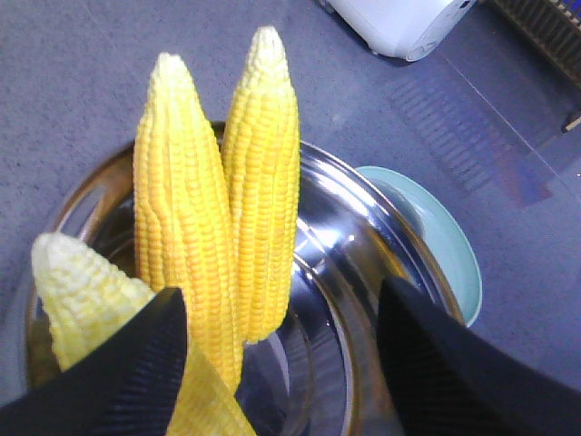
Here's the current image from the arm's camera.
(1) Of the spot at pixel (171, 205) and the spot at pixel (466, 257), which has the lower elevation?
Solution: The spot at pixel (466, 257)
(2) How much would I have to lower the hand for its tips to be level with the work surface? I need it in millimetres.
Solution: About 221 millimeters
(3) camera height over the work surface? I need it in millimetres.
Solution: About 320 millimeters
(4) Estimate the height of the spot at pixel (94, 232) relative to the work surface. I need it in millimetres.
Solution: About 128 millimeters
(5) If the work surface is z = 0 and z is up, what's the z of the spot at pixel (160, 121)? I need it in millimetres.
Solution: About 167 millimeters
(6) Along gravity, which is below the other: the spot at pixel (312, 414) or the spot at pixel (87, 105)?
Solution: The spot at pixel (87, 105)
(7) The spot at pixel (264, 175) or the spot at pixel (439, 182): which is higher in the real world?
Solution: The spot at pixel (264, 175)
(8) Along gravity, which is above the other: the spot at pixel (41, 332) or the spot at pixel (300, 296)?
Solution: The spot at pixel (41, 332)
